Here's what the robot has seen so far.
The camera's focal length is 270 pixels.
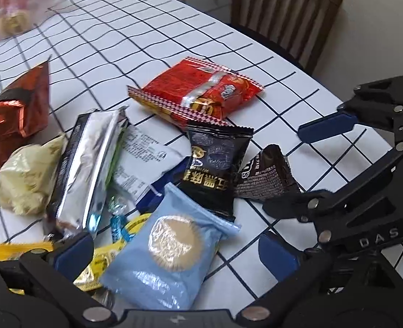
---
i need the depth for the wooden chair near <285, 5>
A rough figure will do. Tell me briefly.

About 82 cm from the camera.

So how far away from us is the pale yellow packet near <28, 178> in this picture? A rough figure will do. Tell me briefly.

That's 17 cm.

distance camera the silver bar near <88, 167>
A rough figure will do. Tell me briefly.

19 cm.

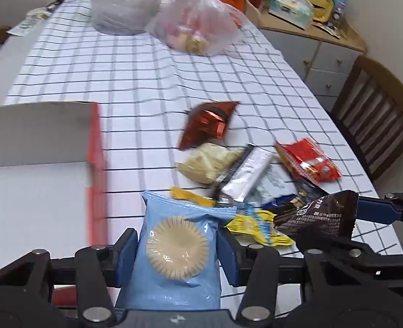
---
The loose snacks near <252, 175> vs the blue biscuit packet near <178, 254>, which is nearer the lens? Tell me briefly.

That would be the blue biscuit packet.

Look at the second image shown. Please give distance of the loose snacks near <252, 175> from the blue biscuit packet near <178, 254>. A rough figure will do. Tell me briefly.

~25 cm

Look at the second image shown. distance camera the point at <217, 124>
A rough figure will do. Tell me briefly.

The point at <217, 124> sits about 38 cm away.

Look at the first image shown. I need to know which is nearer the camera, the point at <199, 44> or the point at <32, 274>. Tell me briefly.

Looks like the point at <32, 274>.

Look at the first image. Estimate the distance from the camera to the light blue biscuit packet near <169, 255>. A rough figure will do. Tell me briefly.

Around 16 cm.

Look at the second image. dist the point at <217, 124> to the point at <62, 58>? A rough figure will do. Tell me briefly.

roughly 42 cm

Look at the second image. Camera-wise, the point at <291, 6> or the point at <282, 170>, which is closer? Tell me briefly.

The point at <282, 170> is closer.

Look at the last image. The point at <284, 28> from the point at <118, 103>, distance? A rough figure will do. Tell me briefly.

approx 70 cm

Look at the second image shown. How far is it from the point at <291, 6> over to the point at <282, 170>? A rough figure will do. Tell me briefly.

Approximately 76 cm.

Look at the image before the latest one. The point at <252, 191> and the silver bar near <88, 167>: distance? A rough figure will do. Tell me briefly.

About 12 cm.

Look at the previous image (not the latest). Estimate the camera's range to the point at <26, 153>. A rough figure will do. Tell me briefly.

17 cm, roughly.

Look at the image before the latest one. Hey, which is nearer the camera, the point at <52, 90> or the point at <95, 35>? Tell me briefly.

That would be the point at <52, 90>.

